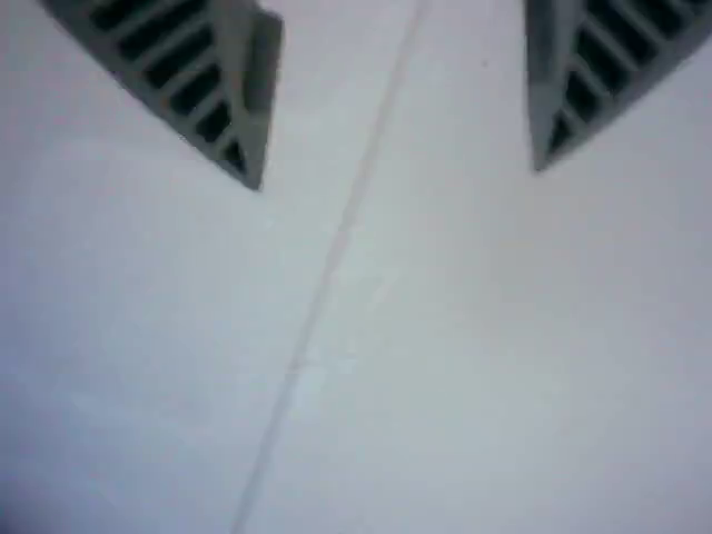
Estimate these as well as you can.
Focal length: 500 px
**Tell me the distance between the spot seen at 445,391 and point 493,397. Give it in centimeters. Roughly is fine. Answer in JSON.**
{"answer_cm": 2}

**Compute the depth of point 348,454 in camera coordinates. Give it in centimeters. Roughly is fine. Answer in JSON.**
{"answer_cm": 20}

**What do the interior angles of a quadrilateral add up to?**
The interior angles of a quadrilateral add up to 360 degrees.

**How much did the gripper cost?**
I can't tell the gripper's price from the photo.

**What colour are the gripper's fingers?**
Grey

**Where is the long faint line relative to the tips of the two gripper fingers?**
The faint line runs between the tips of the two gripper fingers.

